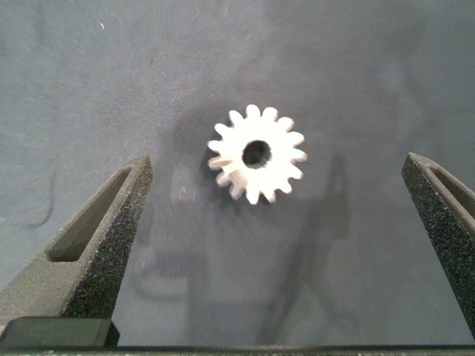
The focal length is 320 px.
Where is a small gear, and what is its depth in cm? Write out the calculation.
Position in the image: (257, 157)
Edge pixels: (257, 107), (257, 201)
Apparent size = 201 - 107 = 94 px
Physical size ≈ 4.8 cm
Distance from the camera = focal length · physical size / apparent size = 320 · 4.8 / 94 = 16.3 cm
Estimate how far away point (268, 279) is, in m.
0.211
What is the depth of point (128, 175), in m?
0.109
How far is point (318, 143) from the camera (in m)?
0.200
